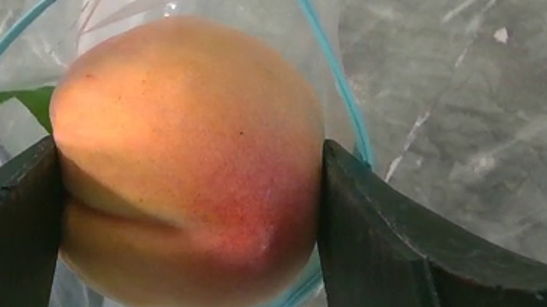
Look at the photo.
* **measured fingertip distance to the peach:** 30 mm
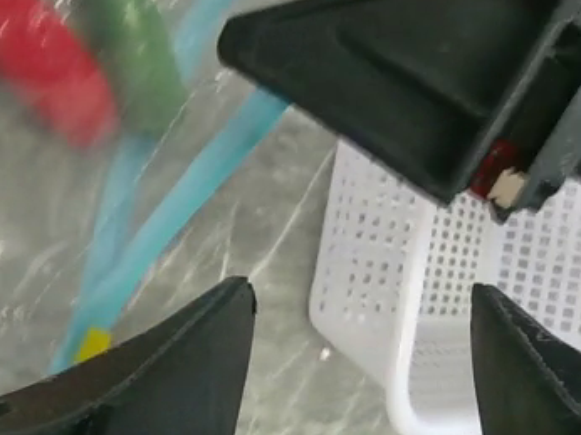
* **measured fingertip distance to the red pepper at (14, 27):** 170 mm
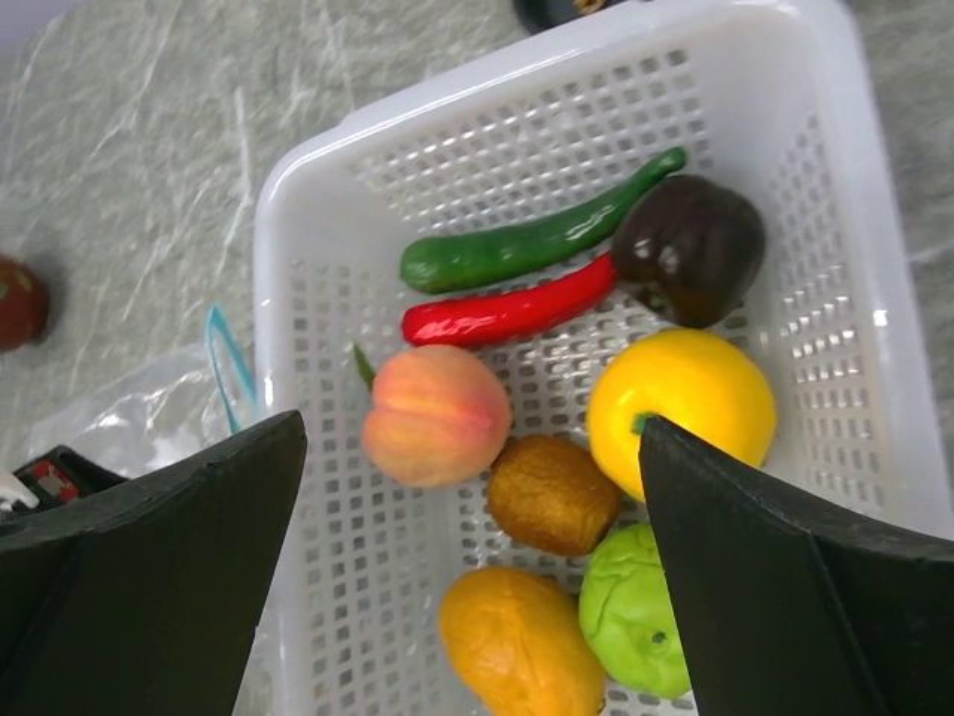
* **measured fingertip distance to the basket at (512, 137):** 168 mm
